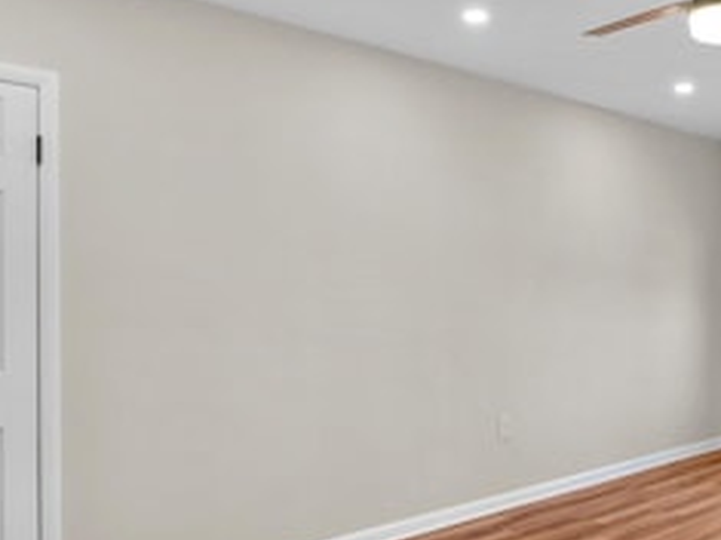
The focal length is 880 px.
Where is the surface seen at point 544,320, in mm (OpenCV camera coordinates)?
(1204, 327, 5500)

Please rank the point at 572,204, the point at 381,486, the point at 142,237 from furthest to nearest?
1. the point at 572,204
2. the point at 381,486
3. the point at 142,237

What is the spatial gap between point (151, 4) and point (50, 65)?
0.53 meters

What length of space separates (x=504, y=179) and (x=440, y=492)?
1.89m

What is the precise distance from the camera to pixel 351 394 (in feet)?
14.9

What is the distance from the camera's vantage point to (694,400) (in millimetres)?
6650

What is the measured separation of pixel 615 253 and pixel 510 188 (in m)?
1.18

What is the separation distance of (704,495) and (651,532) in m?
0.94

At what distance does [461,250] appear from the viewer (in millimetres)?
5042

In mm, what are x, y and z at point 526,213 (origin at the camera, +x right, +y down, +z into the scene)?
(1061, -354, 5394)

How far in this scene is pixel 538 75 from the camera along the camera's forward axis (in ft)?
16.8

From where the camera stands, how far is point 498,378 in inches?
206

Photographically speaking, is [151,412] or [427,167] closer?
[151,412]

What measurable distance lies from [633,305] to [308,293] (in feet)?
9.29

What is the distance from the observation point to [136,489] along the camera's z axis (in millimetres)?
3831

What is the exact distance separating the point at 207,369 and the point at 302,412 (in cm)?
55

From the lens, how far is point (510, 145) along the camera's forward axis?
5.31 metres

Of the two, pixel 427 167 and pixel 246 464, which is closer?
pixel 246 464

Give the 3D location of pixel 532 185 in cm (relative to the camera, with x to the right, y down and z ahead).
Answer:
(111, -53, 543)

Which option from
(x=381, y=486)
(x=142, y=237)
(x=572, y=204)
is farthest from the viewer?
(x=572, y=204)

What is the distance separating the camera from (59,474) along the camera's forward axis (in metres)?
3.65

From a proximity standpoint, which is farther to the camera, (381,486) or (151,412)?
(381,486)

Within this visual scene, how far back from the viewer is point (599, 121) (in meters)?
5.91
